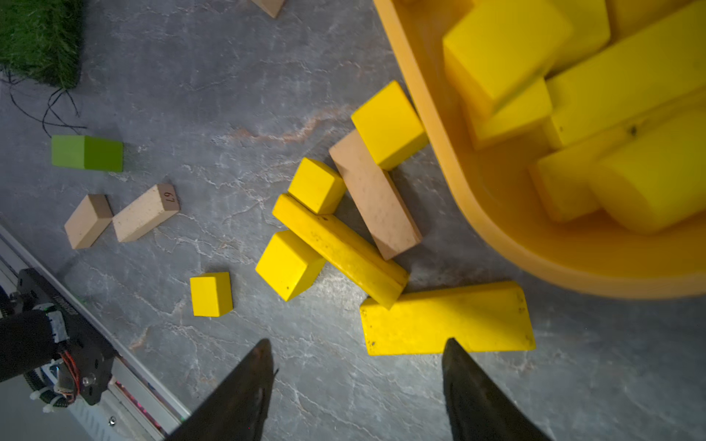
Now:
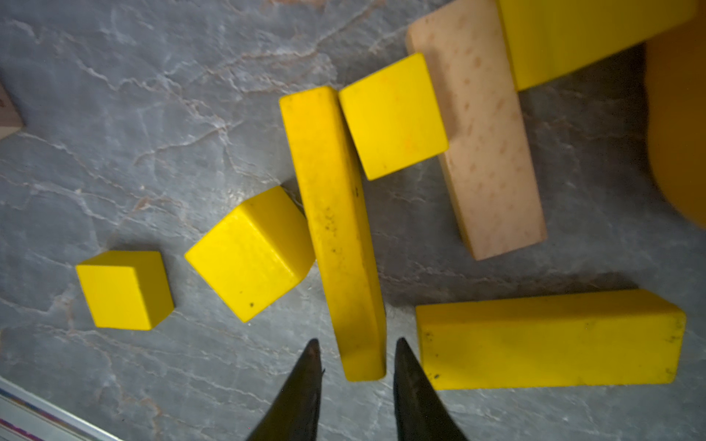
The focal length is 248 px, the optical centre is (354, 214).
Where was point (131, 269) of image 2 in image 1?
[214, 278]
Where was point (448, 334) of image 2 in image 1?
[375, 311]
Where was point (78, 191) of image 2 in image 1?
[196, 240]
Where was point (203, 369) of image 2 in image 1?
[245, 354]
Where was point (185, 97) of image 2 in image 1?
[246, 188]
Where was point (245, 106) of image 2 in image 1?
[271, 189]
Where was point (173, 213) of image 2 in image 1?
[237, 248]
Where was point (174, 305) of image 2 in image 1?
[233, 307]
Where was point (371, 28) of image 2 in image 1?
[325, 146]
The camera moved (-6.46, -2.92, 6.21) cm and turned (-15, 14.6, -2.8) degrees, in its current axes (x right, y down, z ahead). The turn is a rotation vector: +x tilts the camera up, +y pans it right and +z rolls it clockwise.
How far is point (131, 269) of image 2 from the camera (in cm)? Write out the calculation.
Match in image 1: (214, 278)
Lens distortion: small
Corrected for the turn = (214, 278) rotated by (15, -14.6, 2.8) degrees = (119, 208)
Shift in y = 208 − 269 = -61 px
Pixels from centre = 208 − 214 = -6 px
Depth = (focal length × move down − pixels from centre × move ahead) / shift = (248 × (-2.92) − (-6) × 6.21) / (-61) = (-724.16 − (-37.26)) / (-61) = -686.9 / (-61) = 11.3 cm
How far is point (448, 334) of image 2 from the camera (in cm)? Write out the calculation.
Match in image 1: (375, 311)
Lens distortion: small, but non-square pixels can throw off triangulation
Estimated depth ≈ 9.5 cm
